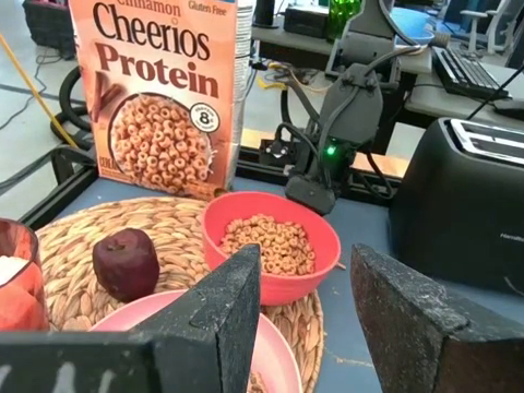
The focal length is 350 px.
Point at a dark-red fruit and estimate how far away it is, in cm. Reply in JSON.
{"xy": [124, 255], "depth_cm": 32.7}
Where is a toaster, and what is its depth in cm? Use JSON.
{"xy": [508, 205], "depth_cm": 37.5}
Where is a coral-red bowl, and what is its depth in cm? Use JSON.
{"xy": [236, 205], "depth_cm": 42.4}
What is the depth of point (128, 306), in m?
0.325
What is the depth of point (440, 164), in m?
0.393
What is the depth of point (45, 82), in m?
2.806
